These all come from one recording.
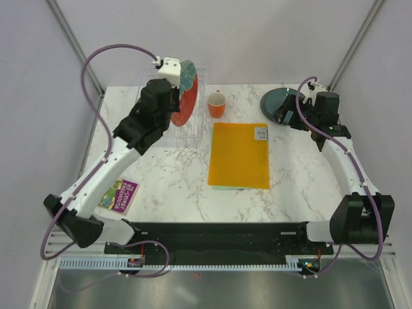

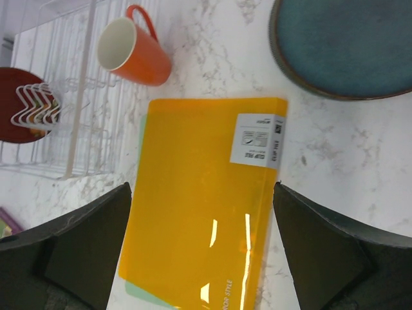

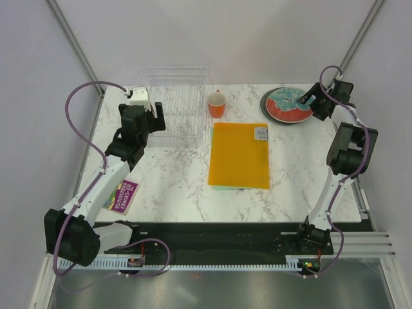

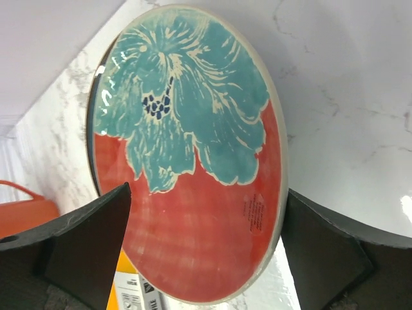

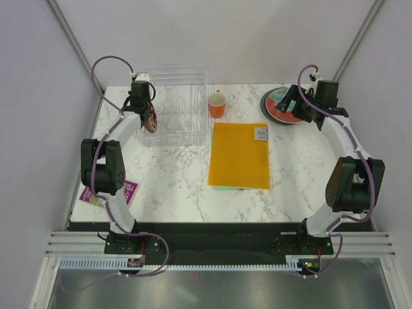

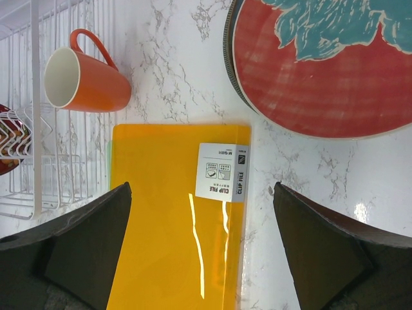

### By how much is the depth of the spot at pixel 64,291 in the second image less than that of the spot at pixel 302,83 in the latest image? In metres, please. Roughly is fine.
0.17 m

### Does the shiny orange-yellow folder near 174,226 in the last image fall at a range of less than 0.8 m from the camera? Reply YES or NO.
YES

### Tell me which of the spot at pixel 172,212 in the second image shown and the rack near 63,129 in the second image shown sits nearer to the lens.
the spot at pixel 172,212 in the second image shown

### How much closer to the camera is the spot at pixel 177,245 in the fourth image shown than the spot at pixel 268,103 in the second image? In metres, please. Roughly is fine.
0.13 m

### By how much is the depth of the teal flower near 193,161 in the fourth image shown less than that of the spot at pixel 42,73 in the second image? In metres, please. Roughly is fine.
0.46 m

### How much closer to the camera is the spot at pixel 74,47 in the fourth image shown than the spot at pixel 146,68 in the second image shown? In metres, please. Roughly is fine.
0.07 m

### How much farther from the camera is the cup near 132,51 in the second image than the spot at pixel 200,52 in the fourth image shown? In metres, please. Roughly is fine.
0.18 m

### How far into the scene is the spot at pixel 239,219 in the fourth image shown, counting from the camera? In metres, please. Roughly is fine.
0.16 m

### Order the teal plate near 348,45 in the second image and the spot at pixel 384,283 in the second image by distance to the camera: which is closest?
the spot at pixel 384,283 in the second image

